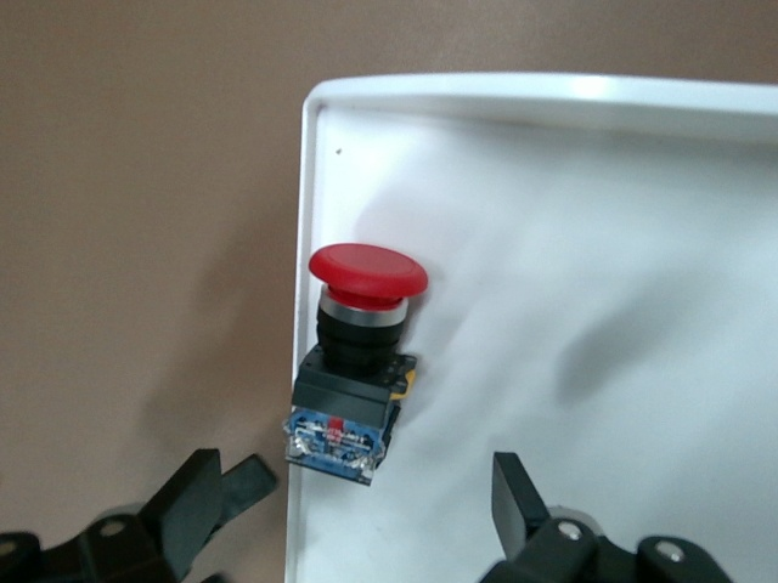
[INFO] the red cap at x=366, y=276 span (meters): 0.049
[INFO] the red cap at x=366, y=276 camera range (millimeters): 186
